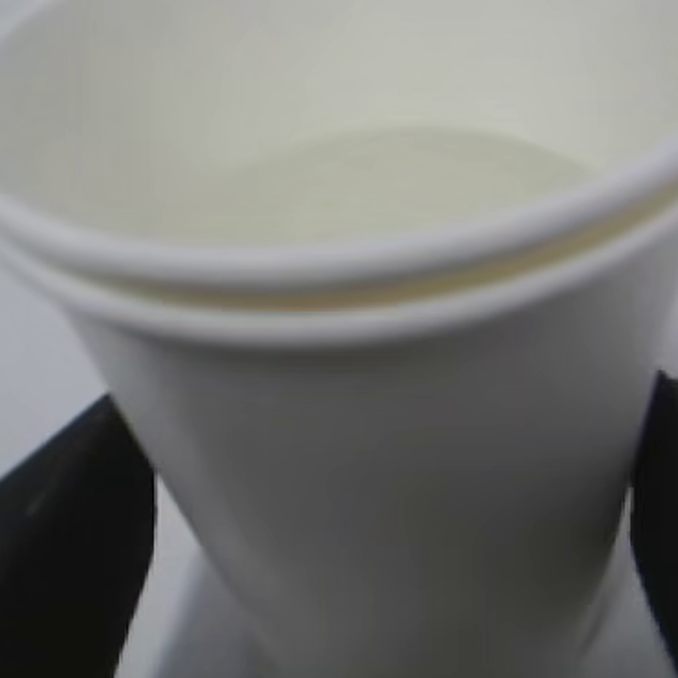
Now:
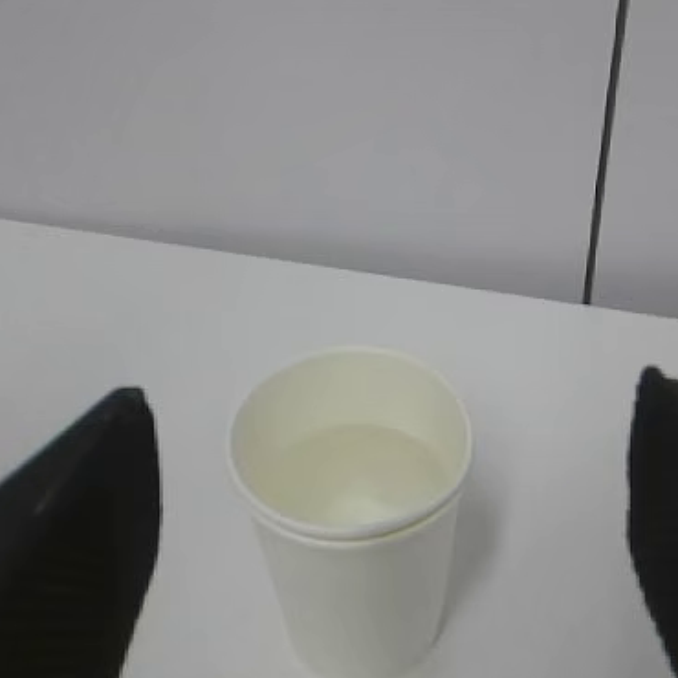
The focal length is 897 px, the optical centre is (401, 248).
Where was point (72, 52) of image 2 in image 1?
out of view
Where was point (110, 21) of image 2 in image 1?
out of view
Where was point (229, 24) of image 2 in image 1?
out of view
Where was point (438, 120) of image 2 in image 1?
out of view
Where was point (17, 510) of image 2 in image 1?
on the gripper
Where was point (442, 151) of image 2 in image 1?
out of view
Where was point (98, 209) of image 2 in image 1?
out of view
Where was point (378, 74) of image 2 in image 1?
out of view
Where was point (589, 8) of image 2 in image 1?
out of view
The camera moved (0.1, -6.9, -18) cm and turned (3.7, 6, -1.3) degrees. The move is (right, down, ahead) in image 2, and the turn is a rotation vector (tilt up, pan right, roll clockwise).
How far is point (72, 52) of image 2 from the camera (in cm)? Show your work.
Match in image 1: out of view, so can't triangulate
Depth by eye ≈ 46.6 cm
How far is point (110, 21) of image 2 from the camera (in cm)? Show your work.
Match in image 1: out of view, so can't triangulate
Depth by eye ≈ 45.0 cm
